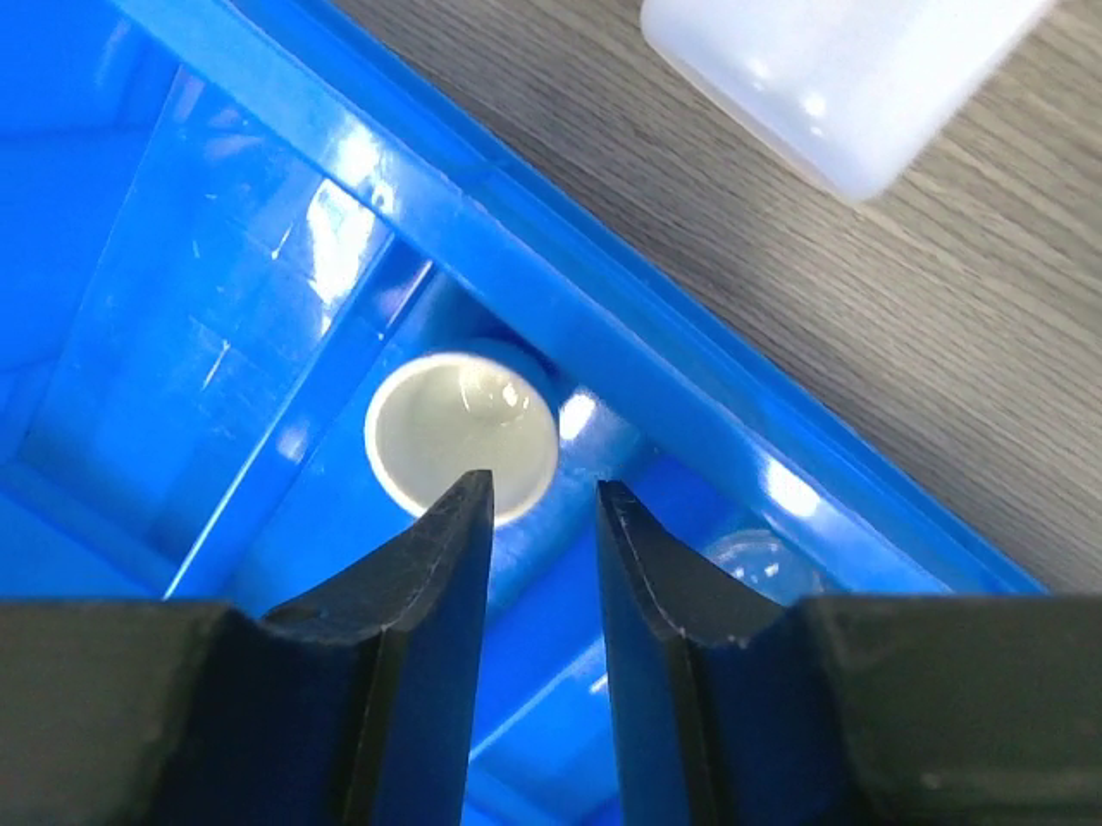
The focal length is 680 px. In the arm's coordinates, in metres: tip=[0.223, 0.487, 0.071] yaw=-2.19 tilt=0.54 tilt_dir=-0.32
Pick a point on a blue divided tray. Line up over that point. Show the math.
Blue divided tray: pixel (253, 215)
Spot straight below the gripper: (547, 477)
Error right in the image ≈ -0.088 m
Error up in the image ≈ 0.055 m
Image right, in the arm's axes = (cos(yaw), sin(yaw)) = (cos(-2.19), sin(-2.19)) = (-0.580, -0.814)
Image up, in the arm's axes = (-sin(yaw), cos(yaw)) = (0.814, -0.580)
Move = error right · image right + error up · image up = -0.088 · (-0.580, -0.814) + 0.055 · (0.814, -0.580) = (0.096, 0.040) m
New position = tip + move = (0.223, 0.487) + (0.096, 0.040) = (0.319, 0.527) m
Distance to move = √(0.096² + 0.040²) = 0.104 m
Lined up already (within 0.02 m)? 0.104 ≥ 0.02, so no
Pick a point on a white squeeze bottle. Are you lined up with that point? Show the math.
White squeeze bottle: pixel (848, 85)
Spot straight below the gripper: (547, 477)
Error right in the image ≈ 0.052 m
Error up in the image ≈ 0.082 m
Image right, in the arm's axes = (cos(yaw), sin(yaw)) = (cos(-2.19), sin(-2.19)) = (-0.580, -0.814)
Image up, in the arm's axes = (-sin(yaw), cos(yaw)) = (0.814, -0.580)
Move = error right · image right + error up · image up = 0.052 · (-0.580, -0.814) + 0.082 · (0.814, -0.580) = (0.037, -0.090) m
New position = tip + move = (0.223, 0.487) + (0.037, -0.090) = (0.260, 0.397) m
Distance to move = √(0.037² + (-0.090)²) = 0.097 m
Lined up (within 0.02 m)? 0.097 ≥ 0.02, so no
